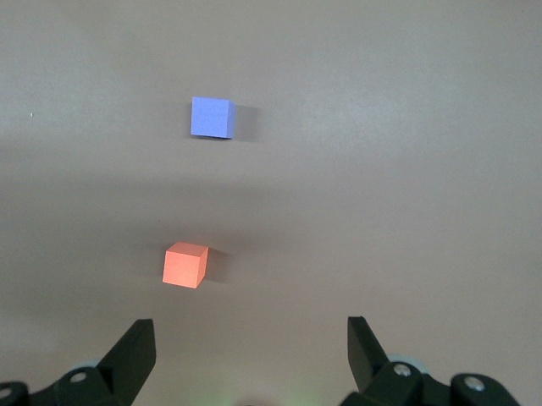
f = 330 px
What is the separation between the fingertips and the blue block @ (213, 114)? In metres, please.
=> 0.423 metres
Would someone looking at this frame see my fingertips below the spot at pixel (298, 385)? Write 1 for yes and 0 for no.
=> 0
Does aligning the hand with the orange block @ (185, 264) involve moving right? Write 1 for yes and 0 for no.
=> 0
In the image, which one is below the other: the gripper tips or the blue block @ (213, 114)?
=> the gripper tips
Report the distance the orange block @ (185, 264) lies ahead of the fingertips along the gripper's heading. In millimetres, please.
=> 407 millimetres
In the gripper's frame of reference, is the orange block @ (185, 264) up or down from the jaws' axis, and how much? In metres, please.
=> 0.094 metres down
